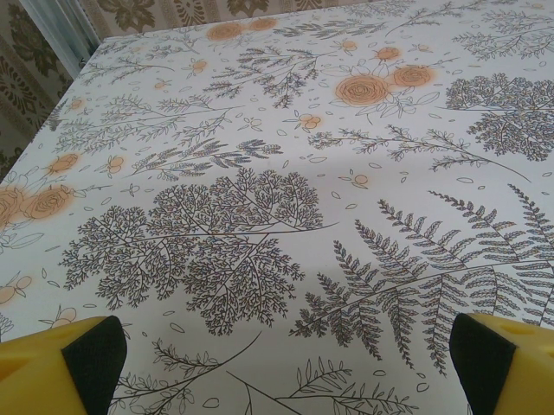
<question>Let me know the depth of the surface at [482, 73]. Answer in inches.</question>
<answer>Approximately 10 in</answer>
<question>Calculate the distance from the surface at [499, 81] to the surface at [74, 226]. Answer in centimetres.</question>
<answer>Approximately 31 cm</answer>
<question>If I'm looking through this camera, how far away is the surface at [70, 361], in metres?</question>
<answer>Approximately 0.07 m</answer>
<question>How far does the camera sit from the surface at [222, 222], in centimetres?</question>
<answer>Approximately 20 cm</answer>
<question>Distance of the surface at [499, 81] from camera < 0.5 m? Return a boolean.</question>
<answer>True</answer>
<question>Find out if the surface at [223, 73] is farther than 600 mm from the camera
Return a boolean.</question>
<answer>False</answer>
